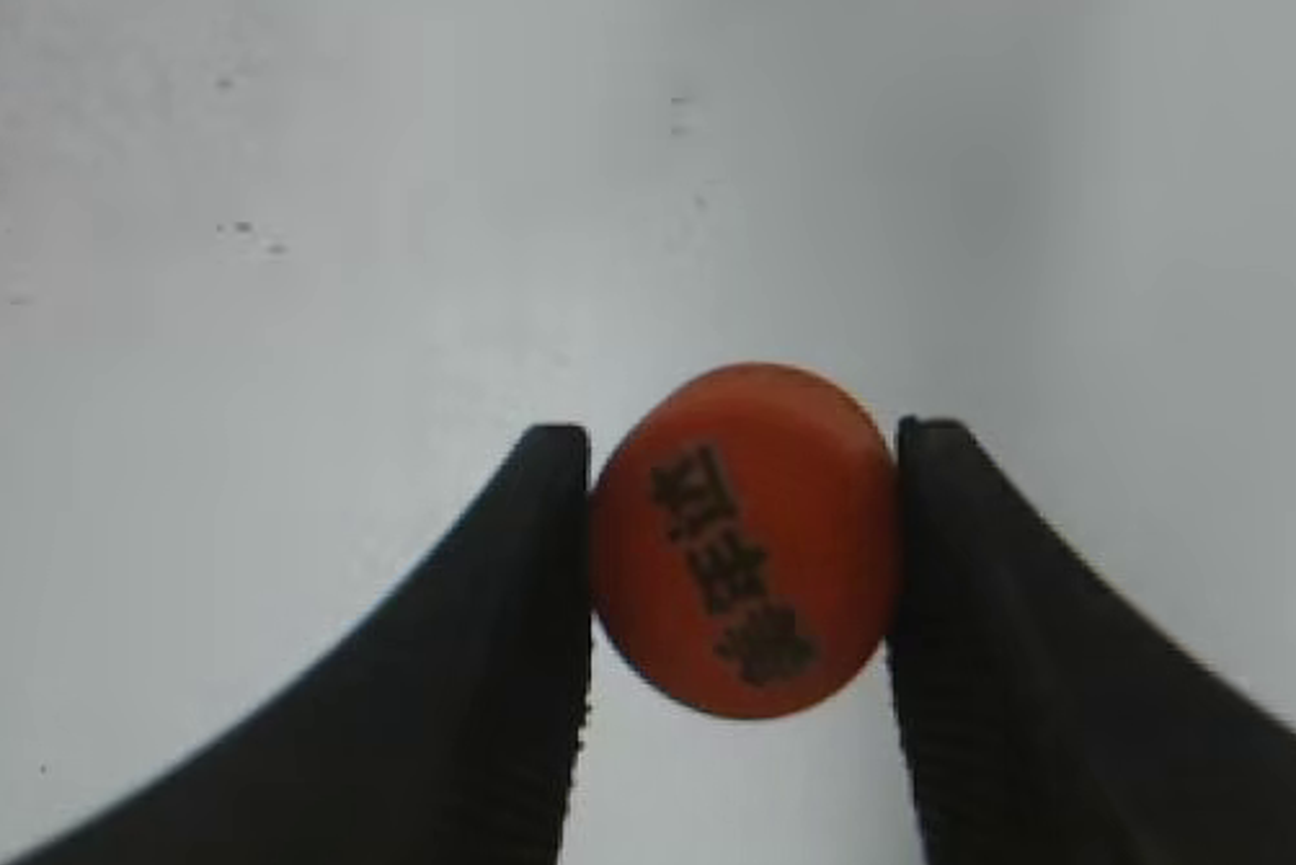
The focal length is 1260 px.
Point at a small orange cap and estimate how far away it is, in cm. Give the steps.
Position in the image: (744, 509)
Edges: (744, 365), (744, 716)
Size in the image = 716 - 365 = 351 px
True size ≈ 3.0 cm
Distance from the camera = focal length × true size / size in the image = 1260 × 3.0 / 351 = 10.8 cm
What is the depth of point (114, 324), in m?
0.312
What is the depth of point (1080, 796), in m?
0.065
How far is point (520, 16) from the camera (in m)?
0.318
